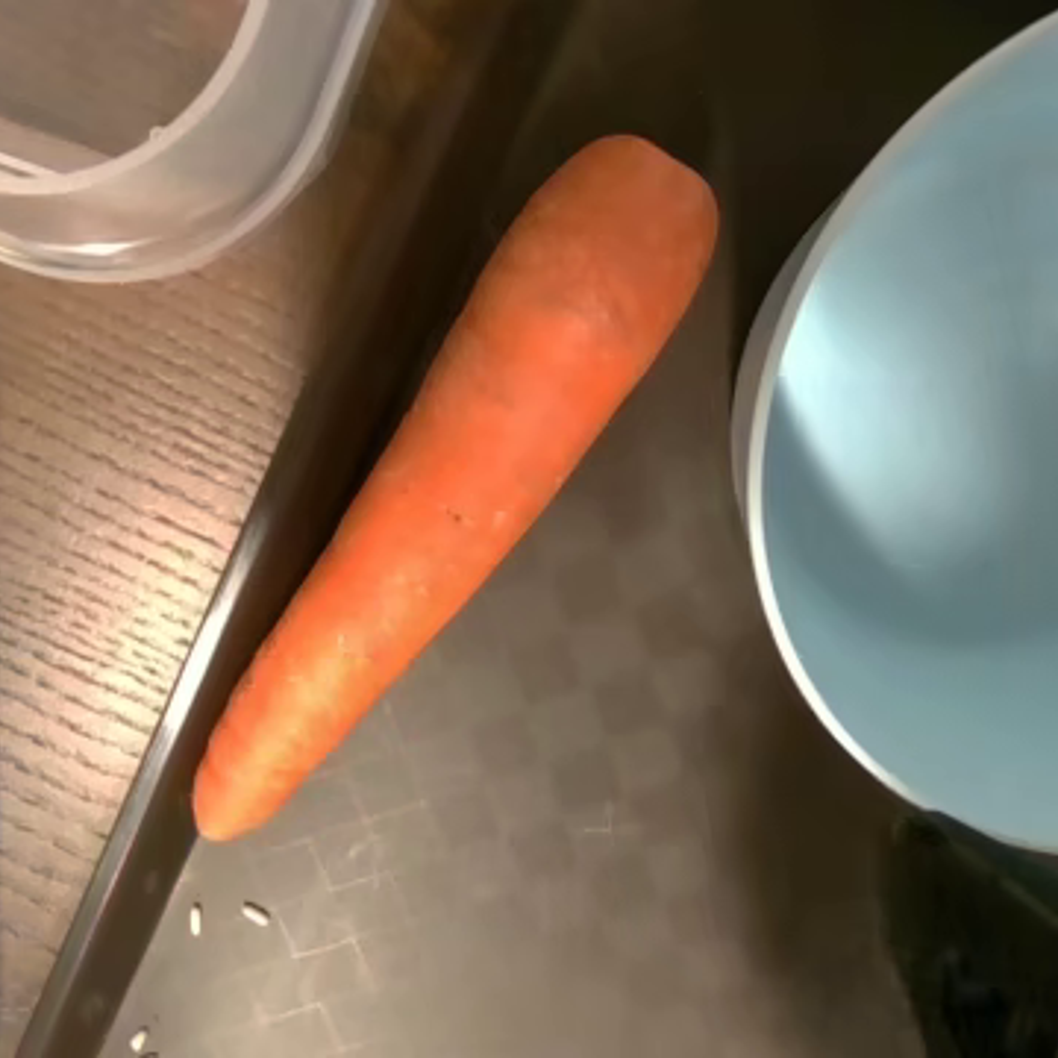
**If the short orange carrot and the light-blue cup swapped places, would the short orange carrot end up farther right in the picture?**
yes

**If this photo were printed on clear film and viewed from the back, would the short orange carrot be on the left or right of the light-blue cup?**
right

